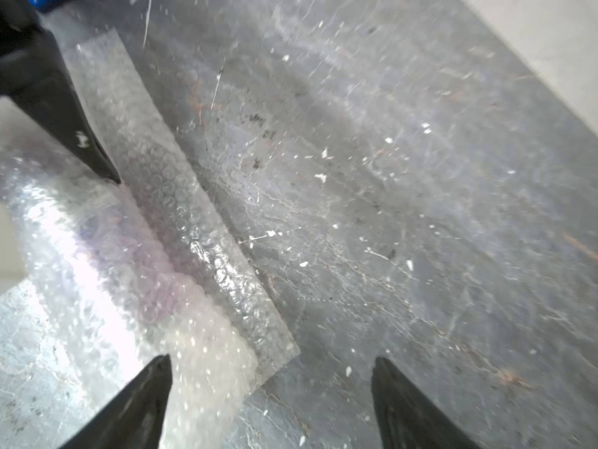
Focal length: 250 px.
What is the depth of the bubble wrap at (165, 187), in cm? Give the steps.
Real size ≈ 31.8 cm
Opposite edges: (82, 44), (273, 373)
Apparent size = √((273 − 82)² + (373 − 44)²) = 380 px
Depth = focal length × real size ÷ apparent size = 250 × 31.8 ÷ 380 = 20.9 cm
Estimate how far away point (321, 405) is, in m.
0.191
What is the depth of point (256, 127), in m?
0.242
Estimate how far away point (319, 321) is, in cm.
20.6
